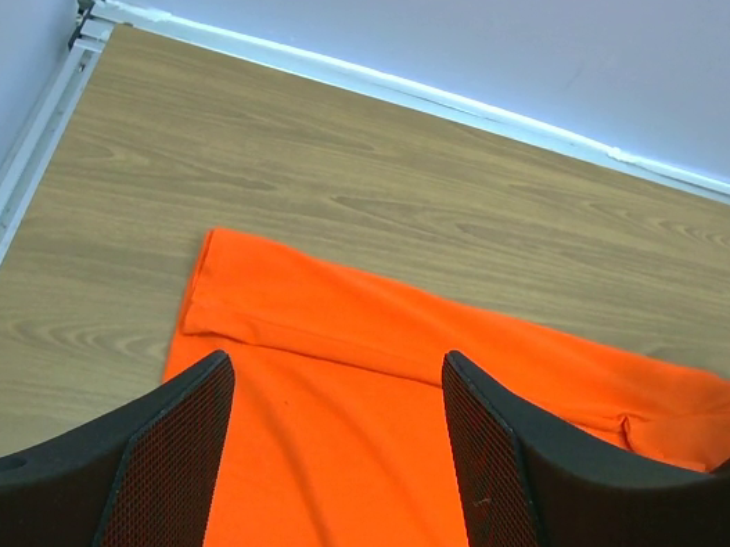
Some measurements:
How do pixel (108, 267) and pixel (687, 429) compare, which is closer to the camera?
Pixel (108, 267) is the nearer one.
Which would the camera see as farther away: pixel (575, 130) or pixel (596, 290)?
Pixel (575, 130) is deeper.
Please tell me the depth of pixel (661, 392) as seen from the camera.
I'd say 19.1 inches.
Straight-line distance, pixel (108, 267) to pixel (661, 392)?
That's roughly 18.8 inches.
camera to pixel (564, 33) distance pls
That's 21.7 inches.
